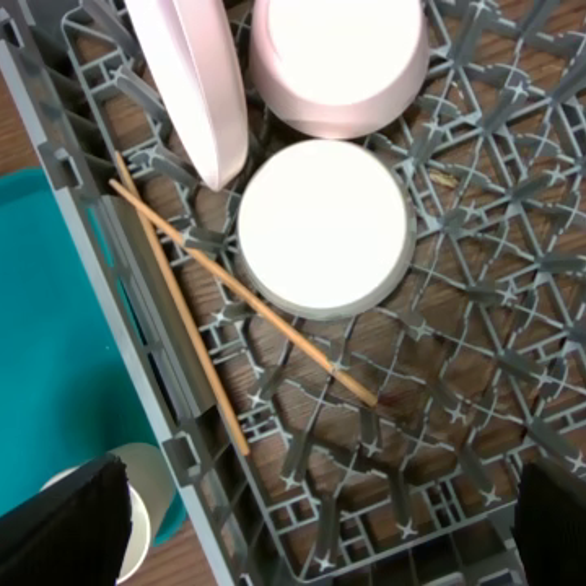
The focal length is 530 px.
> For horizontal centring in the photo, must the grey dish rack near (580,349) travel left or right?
left
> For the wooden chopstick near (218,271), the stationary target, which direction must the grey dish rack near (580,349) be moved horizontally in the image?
left
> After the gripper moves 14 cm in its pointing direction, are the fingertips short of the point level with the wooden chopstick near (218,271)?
yes
